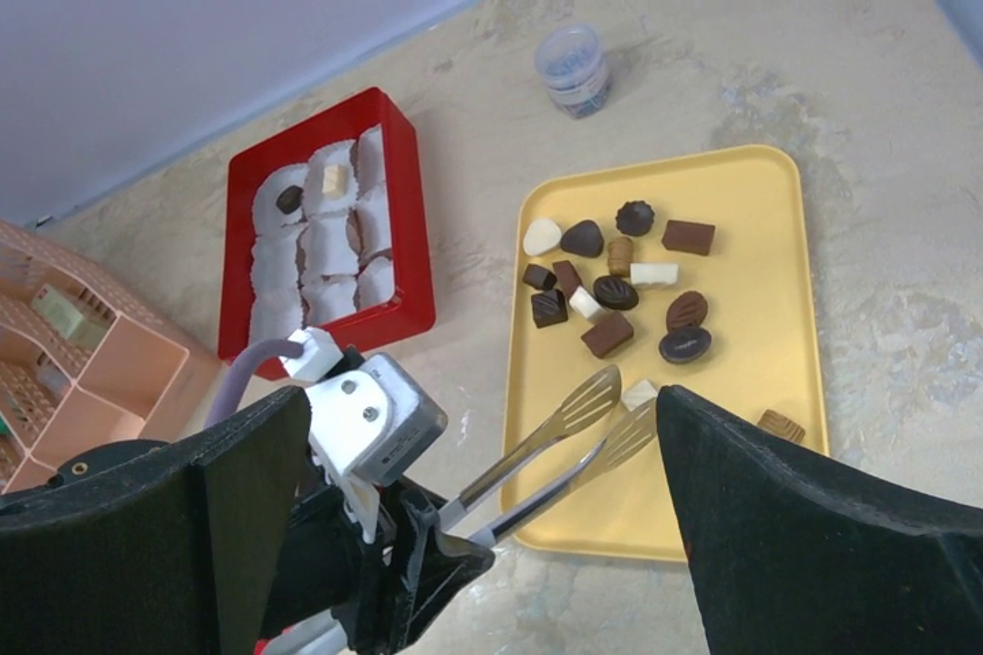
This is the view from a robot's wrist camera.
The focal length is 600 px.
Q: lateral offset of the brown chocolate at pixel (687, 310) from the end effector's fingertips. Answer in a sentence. I'd say 14.6 centimeters to the right.
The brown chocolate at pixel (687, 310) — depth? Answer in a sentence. It's about 42.8 centimeters away.
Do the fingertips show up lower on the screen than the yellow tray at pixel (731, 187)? Yes.
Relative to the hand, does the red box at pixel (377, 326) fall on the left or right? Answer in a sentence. I'm going with left.
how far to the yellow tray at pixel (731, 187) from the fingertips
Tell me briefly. About 38.7 centimeters.
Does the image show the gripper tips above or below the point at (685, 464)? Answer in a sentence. The gripper tips appear above the point at (685, 464) in the image.
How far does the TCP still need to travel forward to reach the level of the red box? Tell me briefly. The red box: 24.5 centimeters.
